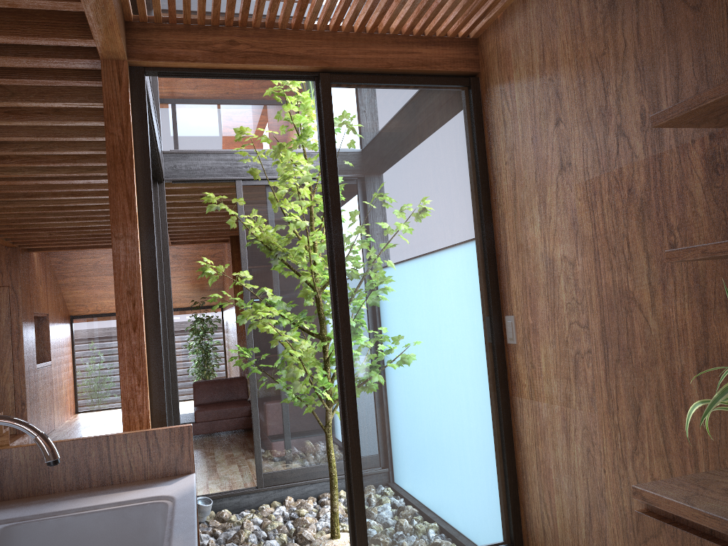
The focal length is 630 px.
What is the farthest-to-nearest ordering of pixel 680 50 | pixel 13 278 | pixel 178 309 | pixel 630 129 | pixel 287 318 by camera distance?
pixel 178 309
pixel 13 278
pixel 287 318
pixel 630 129
pixel 680 50

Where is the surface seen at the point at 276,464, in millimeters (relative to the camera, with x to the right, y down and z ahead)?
(-716, 1381, 4633)

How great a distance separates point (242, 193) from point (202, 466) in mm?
2450

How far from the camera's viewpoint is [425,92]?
115 inches

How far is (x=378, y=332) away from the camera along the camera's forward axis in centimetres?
277

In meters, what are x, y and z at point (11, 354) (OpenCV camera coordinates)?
(-4.11, 0.88, 7.14)

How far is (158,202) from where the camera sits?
4473 millimetres

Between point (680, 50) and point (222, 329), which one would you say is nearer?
point (680, 50)

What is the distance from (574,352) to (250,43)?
72.1 inches

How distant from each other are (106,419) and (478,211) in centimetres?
779

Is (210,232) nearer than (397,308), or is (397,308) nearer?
(397,308)

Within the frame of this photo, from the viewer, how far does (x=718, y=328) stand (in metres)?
1.73

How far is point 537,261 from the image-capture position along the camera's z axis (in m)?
2.59

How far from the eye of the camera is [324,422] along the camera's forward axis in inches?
187

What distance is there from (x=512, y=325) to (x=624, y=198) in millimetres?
920

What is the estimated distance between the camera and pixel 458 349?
287cm

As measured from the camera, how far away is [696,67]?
1741mm

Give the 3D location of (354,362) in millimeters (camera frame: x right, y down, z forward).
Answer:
(-86, 370, 2728)

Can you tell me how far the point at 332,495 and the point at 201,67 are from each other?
8.05ft

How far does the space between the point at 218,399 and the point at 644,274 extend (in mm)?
6136

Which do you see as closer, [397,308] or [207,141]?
[397,308]

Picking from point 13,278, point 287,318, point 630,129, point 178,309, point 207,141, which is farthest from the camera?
point 178,309

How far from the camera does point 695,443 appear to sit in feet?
6.01
